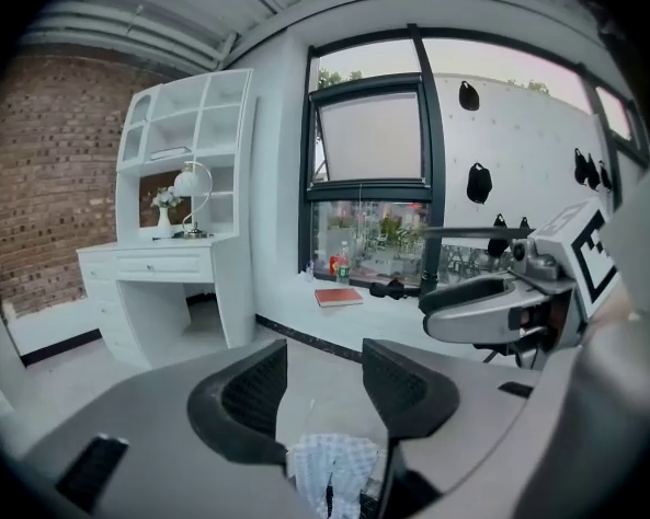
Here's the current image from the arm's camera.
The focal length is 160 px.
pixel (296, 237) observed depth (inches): 48.8
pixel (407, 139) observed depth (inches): 35.8
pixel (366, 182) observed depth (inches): 38.7
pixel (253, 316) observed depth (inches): 47.2
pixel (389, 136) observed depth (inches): 37.7
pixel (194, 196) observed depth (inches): 30.5
